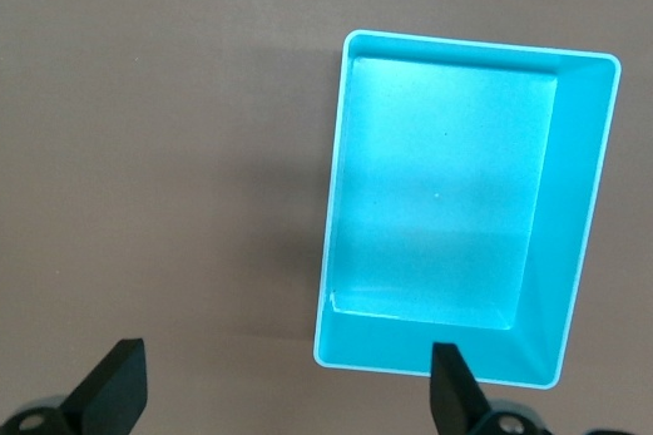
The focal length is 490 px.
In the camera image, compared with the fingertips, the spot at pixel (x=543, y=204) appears higher.
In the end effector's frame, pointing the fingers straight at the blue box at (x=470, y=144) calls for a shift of 173 millimeters right and 54 millimeters up.
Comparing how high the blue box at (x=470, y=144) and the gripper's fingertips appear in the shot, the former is higher.
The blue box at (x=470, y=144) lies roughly 415 millimeters from the fingertips.
